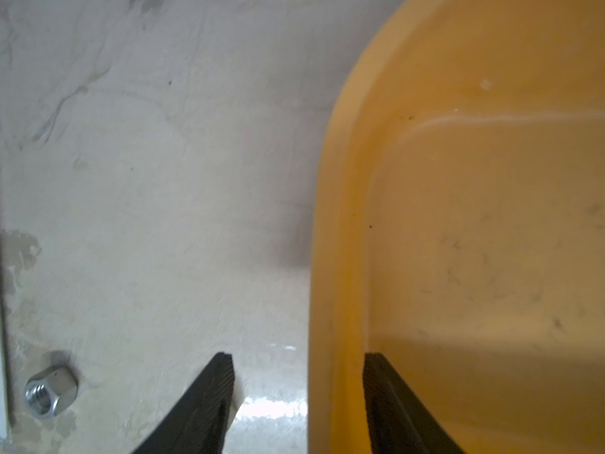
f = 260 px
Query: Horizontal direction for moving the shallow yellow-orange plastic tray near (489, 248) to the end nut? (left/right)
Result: left
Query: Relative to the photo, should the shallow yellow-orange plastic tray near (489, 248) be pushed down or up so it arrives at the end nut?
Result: down
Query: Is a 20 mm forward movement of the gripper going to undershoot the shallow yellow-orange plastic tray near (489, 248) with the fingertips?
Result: yes
